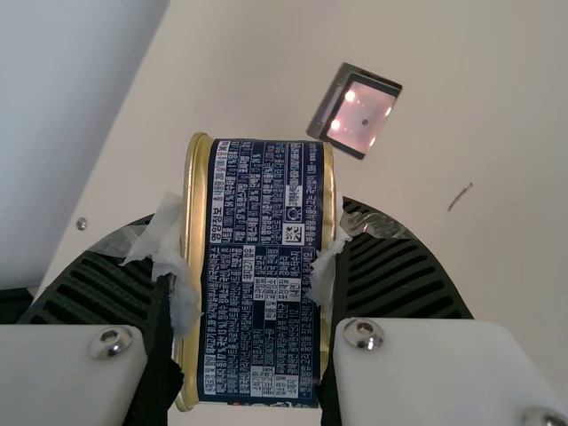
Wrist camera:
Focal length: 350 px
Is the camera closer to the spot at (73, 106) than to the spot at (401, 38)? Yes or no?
No
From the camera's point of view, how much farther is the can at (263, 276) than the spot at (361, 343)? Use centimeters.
About 3.8 centimeters
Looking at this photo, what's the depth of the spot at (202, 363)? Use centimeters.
About 10.2 centimeters
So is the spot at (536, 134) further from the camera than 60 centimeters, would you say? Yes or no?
No
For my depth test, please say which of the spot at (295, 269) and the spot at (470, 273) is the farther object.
The spot at (470, 273)
